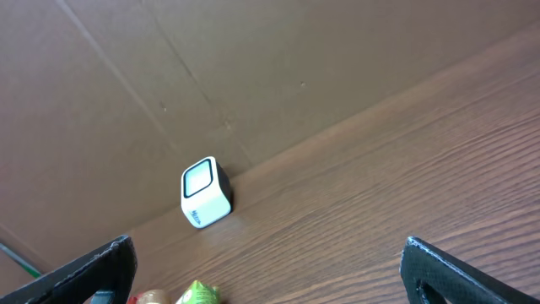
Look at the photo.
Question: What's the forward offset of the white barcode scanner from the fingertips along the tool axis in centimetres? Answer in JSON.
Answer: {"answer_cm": 36.5}

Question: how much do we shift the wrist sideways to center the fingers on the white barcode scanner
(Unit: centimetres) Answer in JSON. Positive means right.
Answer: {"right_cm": -12.1}

